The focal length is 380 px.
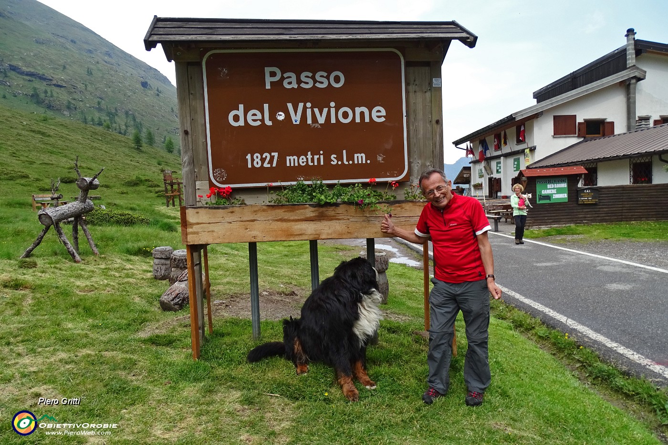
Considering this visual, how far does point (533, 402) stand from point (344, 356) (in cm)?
169

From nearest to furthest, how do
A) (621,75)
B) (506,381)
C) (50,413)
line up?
1. (50,413)
2. (506,381)
3. (621,75)

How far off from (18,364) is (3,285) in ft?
9.47

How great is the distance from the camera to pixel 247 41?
4043mm

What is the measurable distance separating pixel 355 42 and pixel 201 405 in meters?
3.93

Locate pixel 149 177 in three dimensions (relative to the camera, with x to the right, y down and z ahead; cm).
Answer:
(-2164, -532, 4466)

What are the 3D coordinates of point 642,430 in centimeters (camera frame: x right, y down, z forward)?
(242, 164, 299)

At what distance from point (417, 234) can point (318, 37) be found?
230 cm

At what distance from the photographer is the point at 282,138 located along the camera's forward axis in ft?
13.9

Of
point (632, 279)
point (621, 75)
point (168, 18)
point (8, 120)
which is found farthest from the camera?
point (8, 120)

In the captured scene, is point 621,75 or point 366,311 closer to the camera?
point 366,311

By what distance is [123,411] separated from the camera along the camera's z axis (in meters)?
3.12

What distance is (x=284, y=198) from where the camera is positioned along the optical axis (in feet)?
13.6

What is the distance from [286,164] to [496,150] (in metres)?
27.8

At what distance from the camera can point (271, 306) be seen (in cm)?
634

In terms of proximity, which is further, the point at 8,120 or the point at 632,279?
the point at 8,120

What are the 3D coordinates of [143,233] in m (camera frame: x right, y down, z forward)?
(-6.03, 0.35, 12.07)

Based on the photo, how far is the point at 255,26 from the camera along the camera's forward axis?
429 centimetres

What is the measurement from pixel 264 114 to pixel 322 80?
0.74 metres

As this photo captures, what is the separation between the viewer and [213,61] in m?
4.15

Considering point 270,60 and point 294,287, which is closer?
point 270,60

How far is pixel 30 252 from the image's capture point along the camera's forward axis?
7723 mm

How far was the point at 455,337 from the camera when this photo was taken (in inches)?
169
